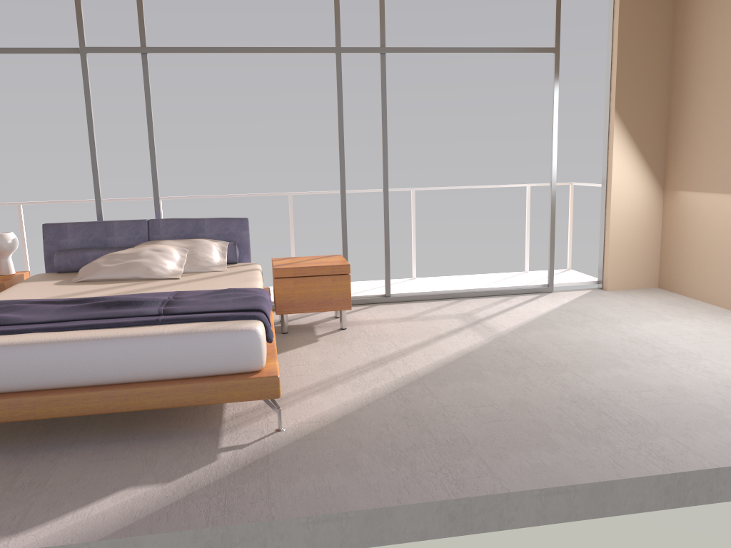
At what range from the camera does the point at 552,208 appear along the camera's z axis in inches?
252

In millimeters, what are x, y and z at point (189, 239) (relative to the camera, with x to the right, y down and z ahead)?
(-1462, -288, 5258)

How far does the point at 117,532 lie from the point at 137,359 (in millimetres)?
953

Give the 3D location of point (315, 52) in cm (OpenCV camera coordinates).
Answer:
(-45, -201, 575)

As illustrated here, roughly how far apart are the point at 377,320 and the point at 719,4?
4.08 metres

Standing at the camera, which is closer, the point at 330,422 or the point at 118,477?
the point at 118,477

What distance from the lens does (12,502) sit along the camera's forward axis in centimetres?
272

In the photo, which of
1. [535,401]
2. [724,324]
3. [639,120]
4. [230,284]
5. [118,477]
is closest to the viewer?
[118,477]

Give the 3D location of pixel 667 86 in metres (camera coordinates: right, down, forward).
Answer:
(2.99, -1.86, 6.27)

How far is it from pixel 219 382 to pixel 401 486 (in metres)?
1.11

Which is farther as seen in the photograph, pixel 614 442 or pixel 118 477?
pixel 614 442

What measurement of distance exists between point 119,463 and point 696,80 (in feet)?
19.0

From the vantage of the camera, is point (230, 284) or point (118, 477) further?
point (230, 284)

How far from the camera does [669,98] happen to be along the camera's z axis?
629cm

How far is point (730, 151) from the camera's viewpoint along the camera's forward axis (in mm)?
5516

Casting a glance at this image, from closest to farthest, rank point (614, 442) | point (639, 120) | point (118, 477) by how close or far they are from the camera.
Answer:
point (118, 477), point (614, 442), point (639, 120)

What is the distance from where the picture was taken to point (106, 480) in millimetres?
2893

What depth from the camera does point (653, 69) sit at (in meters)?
6.21

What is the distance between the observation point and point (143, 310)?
11.7 ft

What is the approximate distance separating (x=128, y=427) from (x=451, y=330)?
269cm

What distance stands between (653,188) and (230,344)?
195 inches

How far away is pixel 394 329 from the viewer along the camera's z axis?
5.31 m

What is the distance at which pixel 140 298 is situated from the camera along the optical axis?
3888 mm
